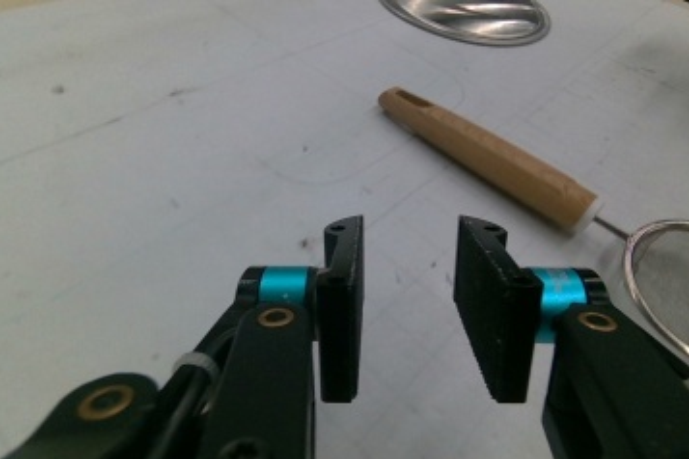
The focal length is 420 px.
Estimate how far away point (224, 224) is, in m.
0.168
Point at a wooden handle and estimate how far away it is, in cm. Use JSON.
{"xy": [520, 174], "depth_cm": 19.1}
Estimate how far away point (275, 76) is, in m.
0.242
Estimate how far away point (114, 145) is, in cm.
18.8
